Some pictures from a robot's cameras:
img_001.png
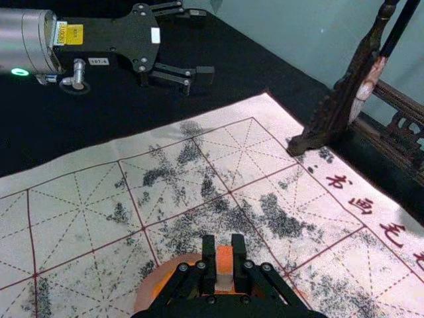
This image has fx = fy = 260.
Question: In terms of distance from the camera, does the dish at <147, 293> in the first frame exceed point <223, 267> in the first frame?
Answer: Yes.

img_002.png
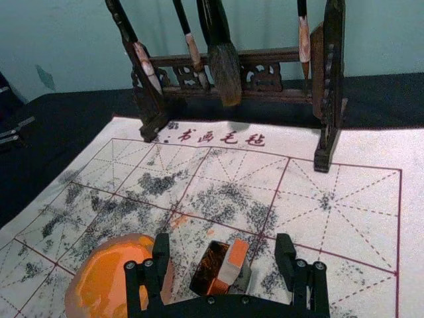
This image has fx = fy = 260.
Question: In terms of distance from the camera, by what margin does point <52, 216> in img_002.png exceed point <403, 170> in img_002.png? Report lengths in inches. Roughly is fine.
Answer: Approximately 4 inches.

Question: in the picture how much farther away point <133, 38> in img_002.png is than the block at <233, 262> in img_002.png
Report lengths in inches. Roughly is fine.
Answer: Approximately 6 inches.

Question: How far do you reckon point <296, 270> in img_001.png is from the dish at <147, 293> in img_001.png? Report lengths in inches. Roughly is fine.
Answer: Approximately 5 inches.

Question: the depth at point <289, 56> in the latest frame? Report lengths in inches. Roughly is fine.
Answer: Approximately 9 inches.

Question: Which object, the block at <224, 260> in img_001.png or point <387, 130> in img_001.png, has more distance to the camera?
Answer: Point <387, 130> in img_001.png.

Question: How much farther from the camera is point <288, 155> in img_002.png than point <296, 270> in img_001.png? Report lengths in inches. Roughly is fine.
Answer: 2 inches.

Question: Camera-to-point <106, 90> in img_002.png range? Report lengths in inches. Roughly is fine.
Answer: Approximately 24 inches.

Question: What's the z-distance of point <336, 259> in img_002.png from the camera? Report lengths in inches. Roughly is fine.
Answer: Approximately 8 inches.

